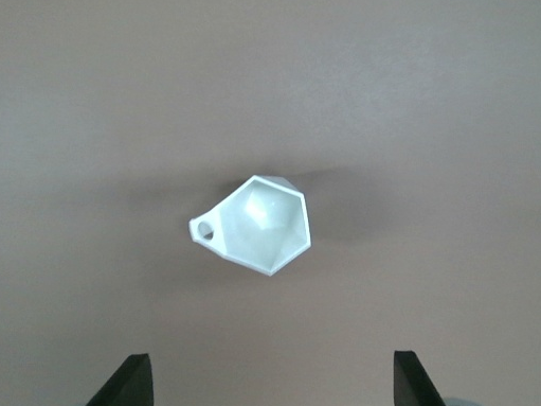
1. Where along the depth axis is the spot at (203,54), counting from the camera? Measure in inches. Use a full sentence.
The depth of the spot at (203,54) is 16.6 inches.
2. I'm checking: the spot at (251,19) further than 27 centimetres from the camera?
yes
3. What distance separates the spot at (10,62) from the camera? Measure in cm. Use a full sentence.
The camera is separated from the spot at (10,62) by 44.4 centimetres.
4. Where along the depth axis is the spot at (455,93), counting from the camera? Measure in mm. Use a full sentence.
The spot at (455,93) is at a depth of 404 millimetres.
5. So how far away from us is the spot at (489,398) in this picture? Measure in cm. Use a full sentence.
The depth of the spot at (489,398) is 45.9 centimetres.
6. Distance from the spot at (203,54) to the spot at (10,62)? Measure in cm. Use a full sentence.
The 3D distance between the spot at (10,62) and the spot at (203,54) comes to 20.3 centimetres.
